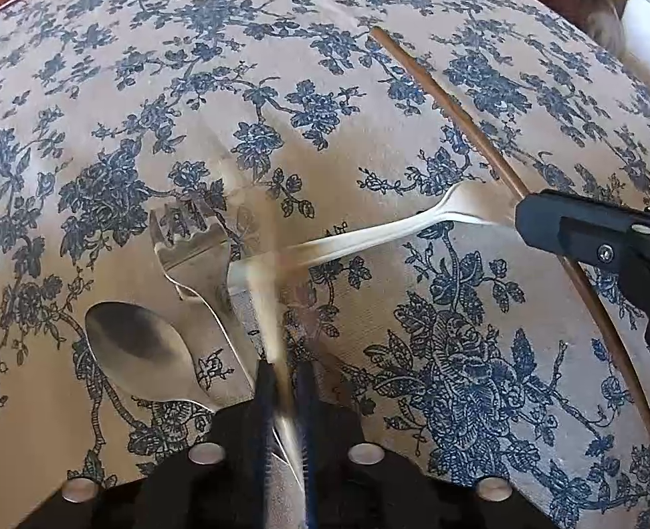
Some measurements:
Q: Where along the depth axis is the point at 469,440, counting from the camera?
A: 5.0 in
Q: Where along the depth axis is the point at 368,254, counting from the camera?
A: 6.4 in
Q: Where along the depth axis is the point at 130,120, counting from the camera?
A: 8.0 in
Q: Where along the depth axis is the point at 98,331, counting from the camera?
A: 5.1 in
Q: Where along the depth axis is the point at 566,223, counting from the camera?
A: 4.6 in
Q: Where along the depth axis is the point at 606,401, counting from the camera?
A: 5.2 in
